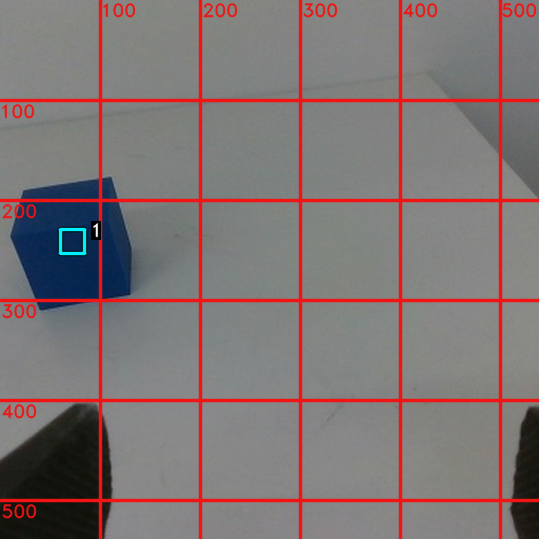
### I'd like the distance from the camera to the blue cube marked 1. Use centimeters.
36.2 cm

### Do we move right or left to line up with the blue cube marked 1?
left

